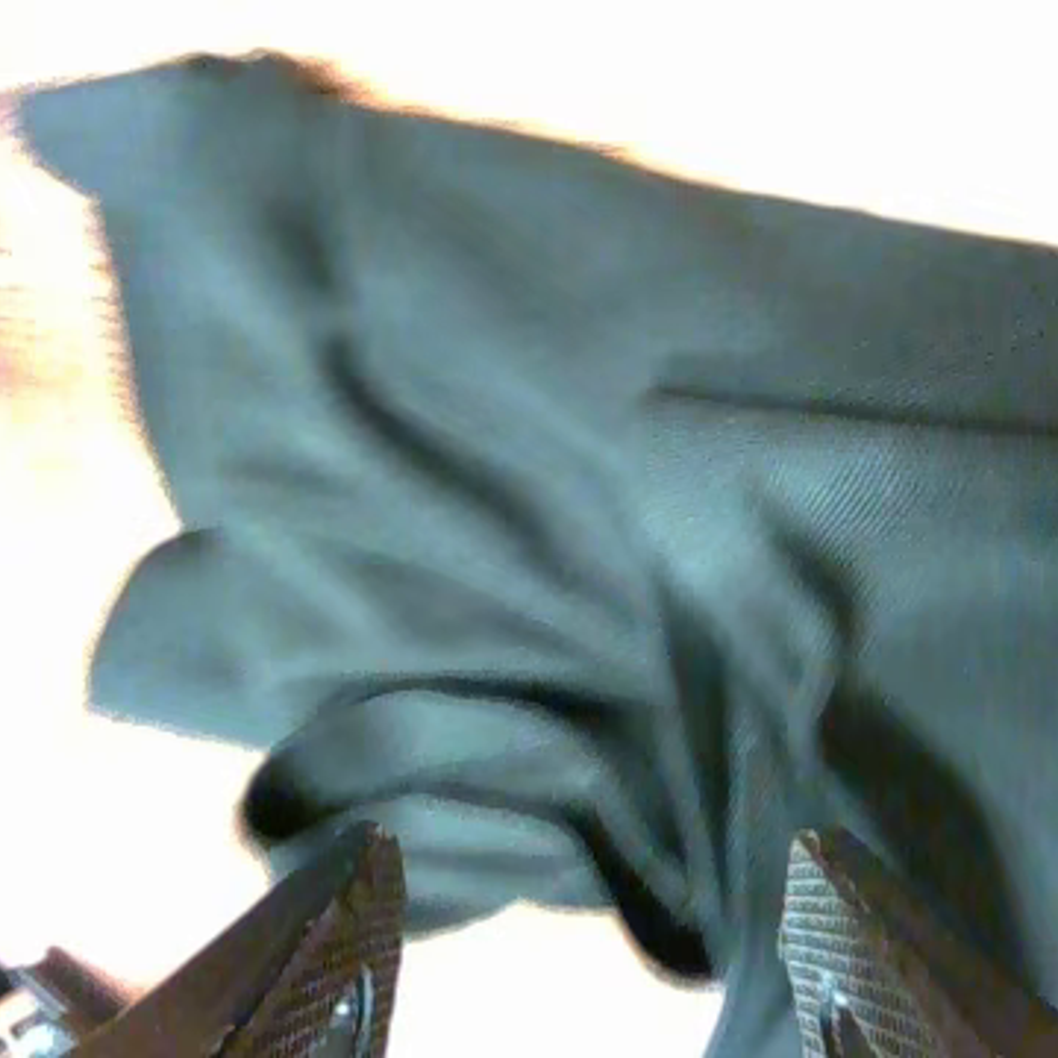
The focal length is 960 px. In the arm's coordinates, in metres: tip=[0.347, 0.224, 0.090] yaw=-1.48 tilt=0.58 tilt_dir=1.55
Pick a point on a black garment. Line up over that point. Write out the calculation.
Black garment: pixel (753, 515)
Where the gripper would land: (836, 617)
Error right in the image ≈ -0.014 m
Error up in the image ≈ 0.014 m
Image right, in the arm's axes = (cos(yaw), sin(yaw)) = (cos(-1.48), sin(-1.48)) = (0.091, -0.996)
Image up, in the arm's axes = (-sin(yaw), cos(yaw)) = (0.996, 0.091)
Move = error right × image right + error up × image up = -0.014 × (0.091, -0.996) + 0.014 × (0.996, 0.091) = (0.013, 0.015) m
New position = tip + move = (0.347, 0.224) + (0.013, 0.015) = (0.360, 0.239) m
Distance to move = √(0.013² + 0.015²) = 0.01985 m
Lined up before moving (within 0.02 m)? 0.01985 < 0.02, so yes
